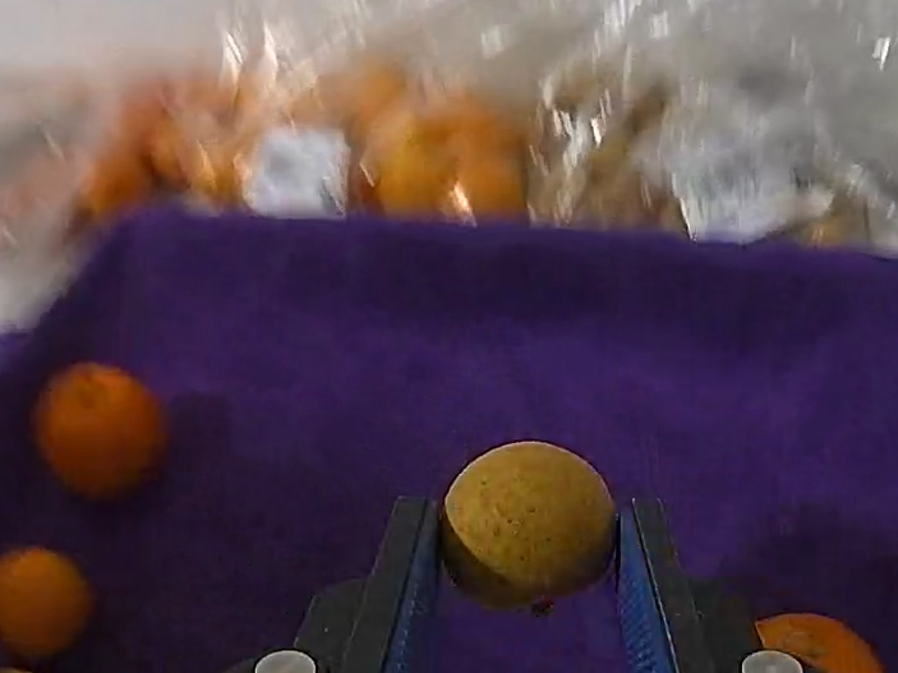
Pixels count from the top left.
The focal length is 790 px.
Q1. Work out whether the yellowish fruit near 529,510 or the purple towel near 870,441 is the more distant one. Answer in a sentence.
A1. Between the yellowish fruit near 529,510 and the purple towel near 870,441, the more distant from the lens is the purple towel.

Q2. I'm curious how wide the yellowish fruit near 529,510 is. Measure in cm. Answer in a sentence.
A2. The real width of the yellowish fruit near 529,510 is roughly 2.6 cm.

